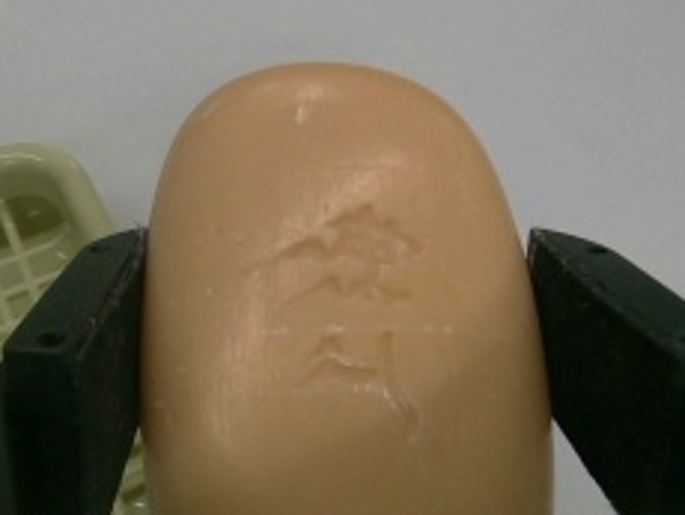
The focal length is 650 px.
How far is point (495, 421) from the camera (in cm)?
7.8
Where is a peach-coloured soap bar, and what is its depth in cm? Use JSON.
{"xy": [346, 427], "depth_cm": 7.4}
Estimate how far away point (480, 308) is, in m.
0.082
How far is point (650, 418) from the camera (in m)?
0.069
